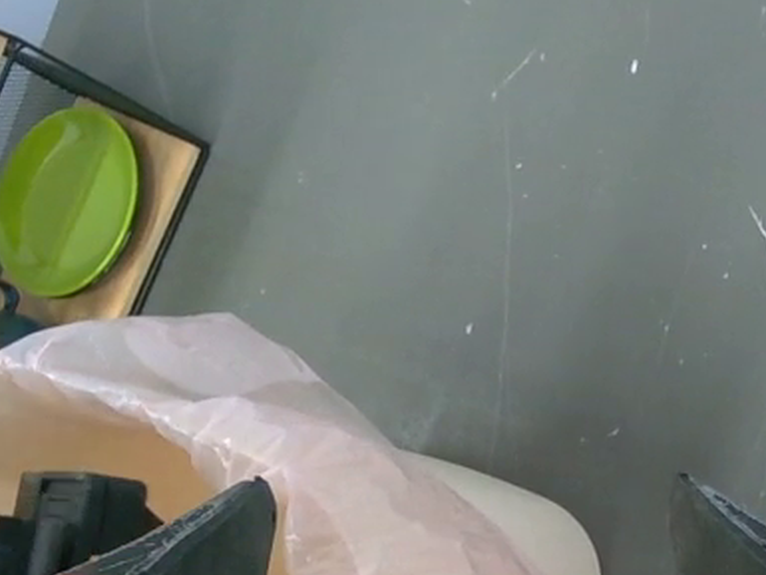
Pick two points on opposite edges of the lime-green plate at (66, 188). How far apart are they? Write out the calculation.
Physical span ≈ 15.0 cm
Edges: (46, 297), (84, 108)
Apparent span = √((84 - 46)² + (297 - 108)²) = 193 px
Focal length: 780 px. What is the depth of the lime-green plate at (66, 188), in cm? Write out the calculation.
Distance = focal length × physical span / apparent span = 780 × 15.0 / 193 = 60.6 cm
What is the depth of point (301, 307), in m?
0.544
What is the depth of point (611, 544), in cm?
43.4
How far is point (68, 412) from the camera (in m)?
0.265
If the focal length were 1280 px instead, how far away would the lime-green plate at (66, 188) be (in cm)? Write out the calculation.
Distance = focal length × physical span / apparent span = 1280 × 15.0 / 193 = 99.5 cm
